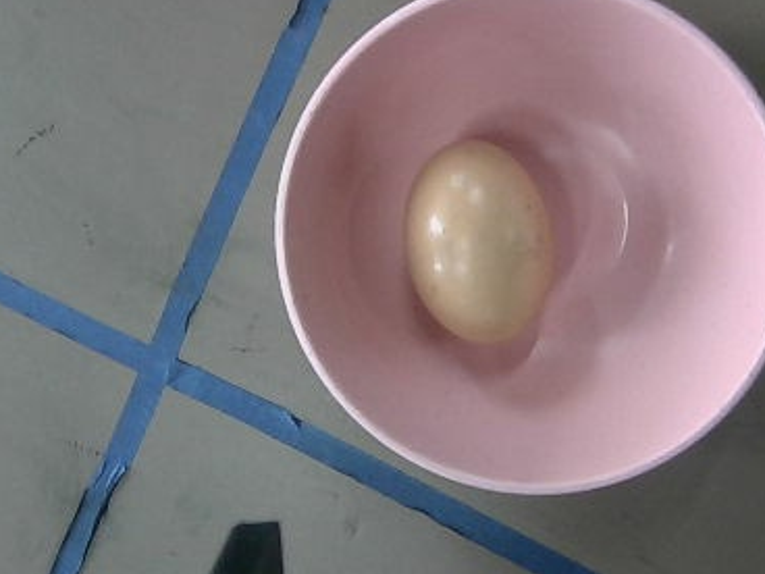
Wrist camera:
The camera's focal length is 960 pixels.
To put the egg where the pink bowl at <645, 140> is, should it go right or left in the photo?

right

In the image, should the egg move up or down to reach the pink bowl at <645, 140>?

up

